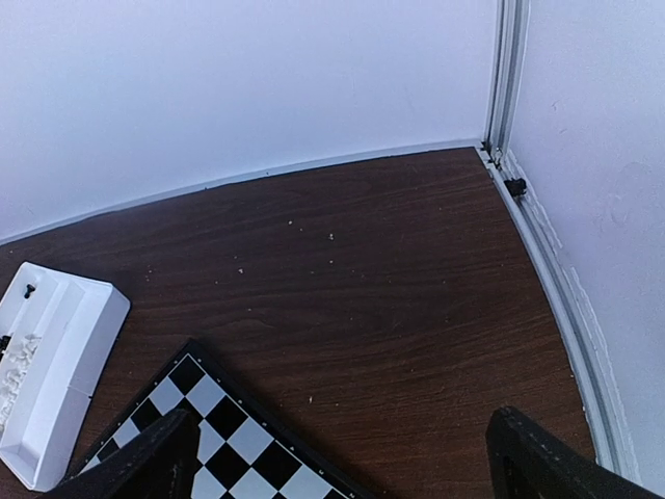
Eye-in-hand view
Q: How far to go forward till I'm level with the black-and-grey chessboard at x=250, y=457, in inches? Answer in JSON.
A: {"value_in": 3.9}
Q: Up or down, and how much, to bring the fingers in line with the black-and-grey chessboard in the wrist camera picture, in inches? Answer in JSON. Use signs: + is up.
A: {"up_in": -7.0}
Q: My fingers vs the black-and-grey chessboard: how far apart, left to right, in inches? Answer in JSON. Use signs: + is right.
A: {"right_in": -3.0}
